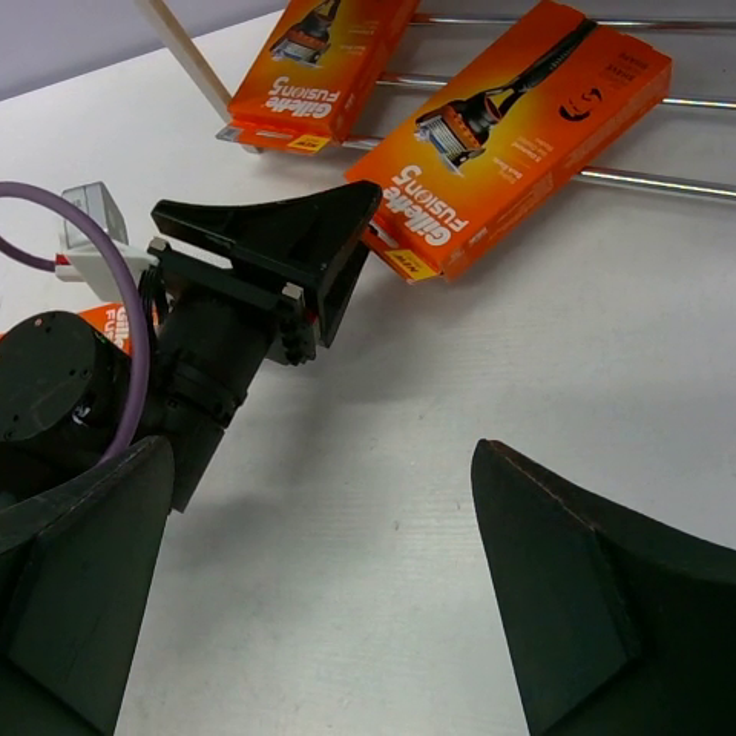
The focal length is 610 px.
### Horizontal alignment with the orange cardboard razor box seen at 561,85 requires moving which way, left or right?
right

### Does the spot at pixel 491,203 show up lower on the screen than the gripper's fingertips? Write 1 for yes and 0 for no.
0

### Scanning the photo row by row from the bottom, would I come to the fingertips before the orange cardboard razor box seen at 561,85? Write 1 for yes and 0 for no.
1

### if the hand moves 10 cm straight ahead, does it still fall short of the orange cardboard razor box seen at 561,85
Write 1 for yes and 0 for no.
1

